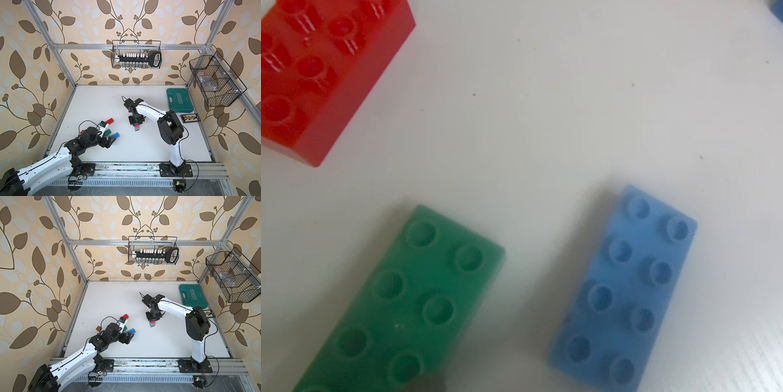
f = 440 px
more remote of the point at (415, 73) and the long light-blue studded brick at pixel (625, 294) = point at (415, 73)
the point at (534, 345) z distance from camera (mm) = 169
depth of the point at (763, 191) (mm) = 180
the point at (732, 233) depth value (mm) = 176
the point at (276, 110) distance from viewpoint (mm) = 166
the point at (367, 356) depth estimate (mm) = 149
